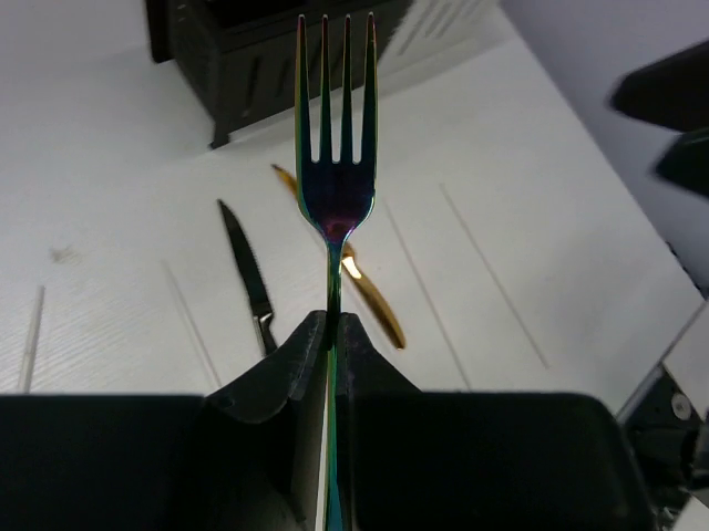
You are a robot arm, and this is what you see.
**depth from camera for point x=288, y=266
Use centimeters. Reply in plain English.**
Around 39.9 cm.

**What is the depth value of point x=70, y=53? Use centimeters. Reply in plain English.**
37.9 cm or so.

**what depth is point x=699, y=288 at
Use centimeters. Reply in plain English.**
About 61.3 cm from the camera.

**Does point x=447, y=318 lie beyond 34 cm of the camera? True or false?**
true

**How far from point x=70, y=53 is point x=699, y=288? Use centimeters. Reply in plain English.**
Looks like 81.4 cm.

